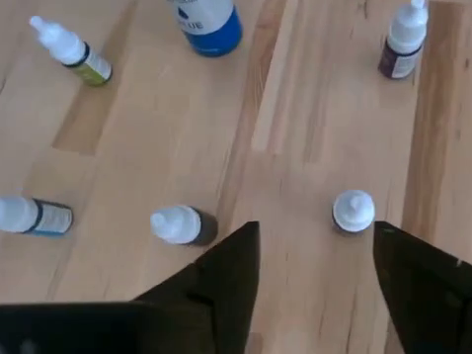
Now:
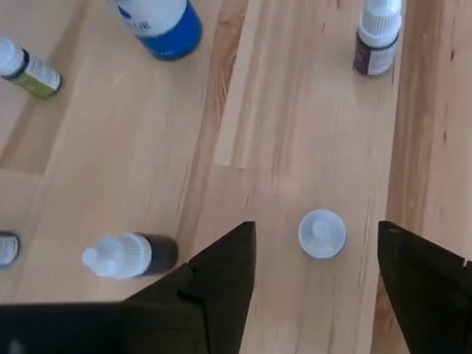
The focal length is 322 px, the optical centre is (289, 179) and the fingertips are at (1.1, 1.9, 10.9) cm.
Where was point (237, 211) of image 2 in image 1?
[272, 191]
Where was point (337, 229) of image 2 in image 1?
[369, 204]
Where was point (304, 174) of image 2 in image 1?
[333, 161]
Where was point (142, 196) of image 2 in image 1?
[186, 176]
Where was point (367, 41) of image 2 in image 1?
[395, 47]
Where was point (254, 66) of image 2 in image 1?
[288, 66]
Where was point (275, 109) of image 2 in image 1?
[308, 104]
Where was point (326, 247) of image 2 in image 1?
[359, 219]
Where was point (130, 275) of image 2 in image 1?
[184, 242]
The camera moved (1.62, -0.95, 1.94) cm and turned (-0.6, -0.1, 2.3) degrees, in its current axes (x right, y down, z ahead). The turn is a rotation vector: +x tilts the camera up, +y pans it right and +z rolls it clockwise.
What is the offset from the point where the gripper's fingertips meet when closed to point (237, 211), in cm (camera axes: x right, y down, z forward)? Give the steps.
In image 1: (272, 191)
Lens distortion: small
Corrected for the turn = (272, 191) rotated by (0.6, 0.1, -2.3) degrees = (273, 188)
Parallax in x = 273 − 237 = 36 px
Pixels from centre = 273 − 289 = -16 px
Depth = (focal length × move right − pixels from centre × move ahead) ÷ parallax = (322 × 1.62 − (-16) × 1.94) ÷ 36 = (521.64 − (-31.04)) ÷ 36 = 552.68 ÷ 36 = 15.4 cm
Right of the camera = (x − centre x) × depth ÷ focal length = (237 − 289) × 15.4 ÷ 322 = -2.5 cm
Down from the camera = (y − centre y) × depth ÷ focal length = (211 − 179) × 15.4 ÷ 322 = 1.5 cm
From the fingertips = (right, down, depth) − fingertips = (-2.5, 1.5, 15.4) − (1.1, 1.9, 10.9) = (-3.6, -0.4, 4.5) cm
Would the fingertips close on that exact spot? no
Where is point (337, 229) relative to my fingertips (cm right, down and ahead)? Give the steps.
In image 1: (369, 204)
Lens distortion: small
Corrected for the turn = (369, 204) rotated by (0.6, 0.1, -2.3) degrees = (370, 197)
Parallax in x = 370 − 337 = 33 px
Pixels from centre = 370 − 289 = 81 px
Depth = (focal length × move right − pixels from centre × move ahead) ÷ parallax = (322 × 1.62 − 81 × 1.94) ÷ 33 = (521.64 − 157.14) ÷ 33 = 364.5 ÷ 33 = 11.0 cm
Right of the camera = (x − centre x) × depth ÷ focal length = (337 − 289) × 11.0 ÷ 322 = 1.6 cm
Down from the camera = (y − centre y) × depth ÷ focal length = (229 − 179) × 11.0 ÷ 322 = 1.7 cm
From the fingertips = (right, down, depth) − fingertips = (1.6, 1.7, 11.0) − (1.1, 1.9, 10.9) = (0.5, -0.2, 0.1) cm
Would the fingertips close on that exact spot? yes
